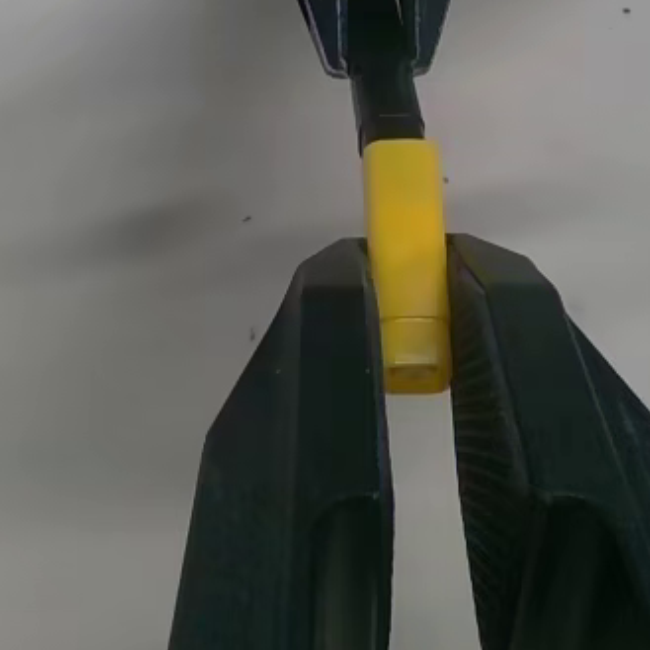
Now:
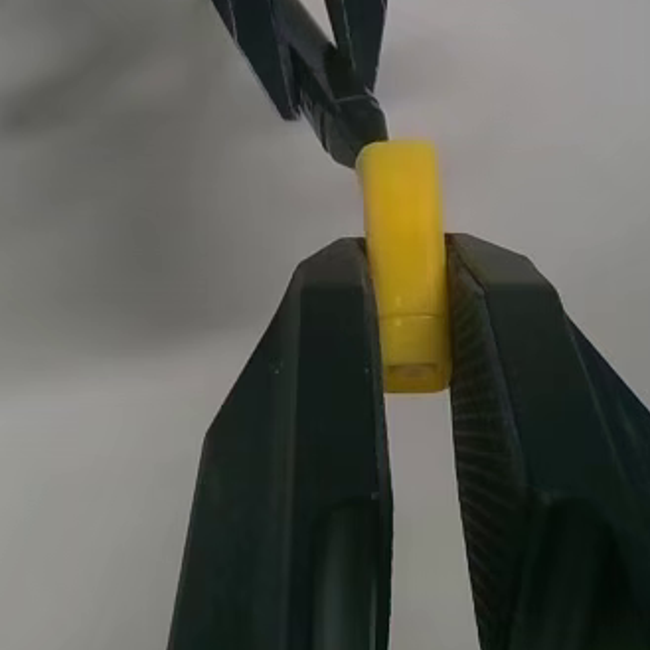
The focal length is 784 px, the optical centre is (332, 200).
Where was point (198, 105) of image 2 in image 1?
hidden
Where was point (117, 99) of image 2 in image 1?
hidden
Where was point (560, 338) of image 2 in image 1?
on the gripper
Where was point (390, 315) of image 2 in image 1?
moved
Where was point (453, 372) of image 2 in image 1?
on the gripper
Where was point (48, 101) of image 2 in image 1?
hidden
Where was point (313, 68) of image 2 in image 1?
moved
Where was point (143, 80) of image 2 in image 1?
hidden
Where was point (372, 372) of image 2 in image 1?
on the gripper
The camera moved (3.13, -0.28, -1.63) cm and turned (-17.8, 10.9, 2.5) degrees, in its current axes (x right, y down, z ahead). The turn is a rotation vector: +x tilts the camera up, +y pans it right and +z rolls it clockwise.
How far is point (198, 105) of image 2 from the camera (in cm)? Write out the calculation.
Same point in image 1: hidden, so can't triangulate
Depth by eye ≈ 19.9 cm
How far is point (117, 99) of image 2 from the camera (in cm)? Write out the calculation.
Same point in image 1: hidden, so can't triangulate
Depth by eye ≈ 20.2 cm
